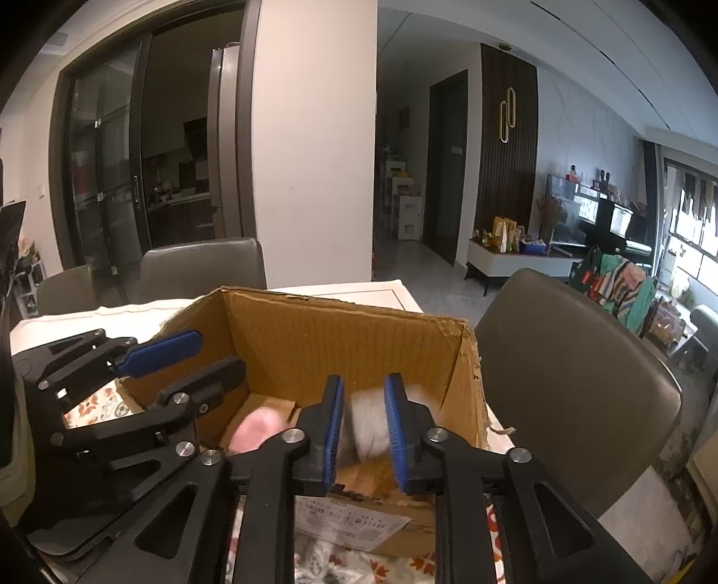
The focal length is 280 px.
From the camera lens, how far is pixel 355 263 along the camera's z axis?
145.4 centimetres

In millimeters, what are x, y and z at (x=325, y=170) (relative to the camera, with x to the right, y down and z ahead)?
(-178, -656, 1185)

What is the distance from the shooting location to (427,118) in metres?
2.737

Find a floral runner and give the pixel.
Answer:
[359,566]

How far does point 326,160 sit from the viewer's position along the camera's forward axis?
3.812ft

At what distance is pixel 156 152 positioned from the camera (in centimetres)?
237.5

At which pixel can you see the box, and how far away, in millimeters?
(404, 348), 220 millimeters

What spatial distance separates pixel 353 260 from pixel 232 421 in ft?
4.061

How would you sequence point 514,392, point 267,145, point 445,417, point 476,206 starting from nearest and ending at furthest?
point 445,417, point 514,392, point 267,145, point 476,206

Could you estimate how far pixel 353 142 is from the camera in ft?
3.730

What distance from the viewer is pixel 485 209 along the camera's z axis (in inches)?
86.24

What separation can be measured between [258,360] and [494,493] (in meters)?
0.259

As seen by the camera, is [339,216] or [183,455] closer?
[183,455]

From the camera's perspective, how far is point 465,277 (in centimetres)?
252.2

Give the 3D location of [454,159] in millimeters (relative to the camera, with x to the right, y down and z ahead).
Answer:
(954, -1555, 2464)

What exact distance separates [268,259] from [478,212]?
1827 mm

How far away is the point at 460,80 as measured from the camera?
1918 mm

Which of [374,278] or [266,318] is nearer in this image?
[266,318]

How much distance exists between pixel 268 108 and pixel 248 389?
1.265 m
